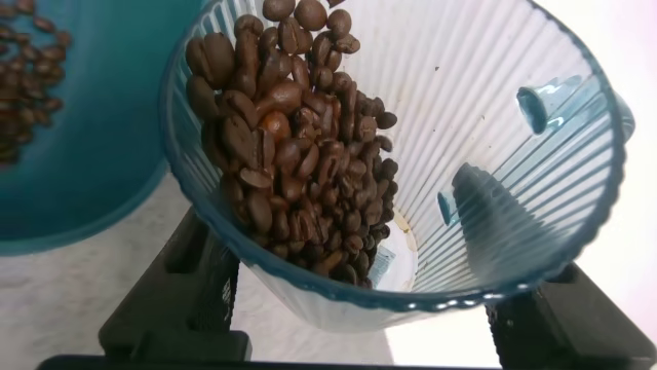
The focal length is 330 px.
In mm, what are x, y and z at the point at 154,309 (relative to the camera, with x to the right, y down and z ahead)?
(-36, 25, 69)

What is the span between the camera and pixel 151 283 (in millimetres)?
74

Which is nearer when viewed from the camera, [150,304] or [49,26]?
[150,304]

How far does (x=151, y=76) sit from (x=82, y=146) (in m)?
0.05

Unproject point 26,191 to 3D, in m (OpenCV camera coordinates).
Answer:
(-0.144, 0.001, 0.158)

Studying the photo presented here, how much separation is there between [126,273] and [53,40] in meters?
0.15

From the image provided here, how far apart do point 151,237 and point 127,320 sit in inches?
7.28

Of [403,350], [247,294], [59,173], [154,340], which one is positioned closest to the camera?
[154,340]

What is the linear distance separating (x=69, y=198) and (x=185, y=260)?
11.0cm

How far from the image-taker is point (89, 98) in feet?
0.63

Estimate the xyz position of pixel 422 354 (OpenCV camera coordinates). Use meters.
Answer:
(0.135, 0.231, 0.463)

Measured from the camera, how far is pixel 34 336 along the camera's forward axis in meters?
0.18

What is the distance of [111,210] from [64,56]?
0.385 ft

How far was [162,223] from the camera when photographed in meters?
0.24

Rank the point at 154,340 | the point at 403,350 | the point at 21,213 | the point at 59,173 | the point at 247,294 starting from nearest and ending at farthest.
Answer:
the point at 154,340
the point at 21,213
the point at 59,173
the point at 247,294
the point at 403,350

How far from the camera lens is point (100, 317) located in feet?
0.66

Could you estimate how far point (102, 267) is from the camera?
20.5cm

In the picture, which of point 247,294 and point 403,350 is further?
point 403,350

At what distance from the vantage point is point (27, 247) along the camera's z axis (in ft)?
0.38

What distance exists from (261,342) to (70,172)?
22.3 cm

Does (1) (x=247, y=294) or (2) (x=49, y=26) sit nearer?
(2) (x=49, y=26)

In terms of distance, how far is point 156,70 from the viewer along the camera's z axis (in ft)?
0.59

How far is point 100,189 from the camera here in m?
0.15
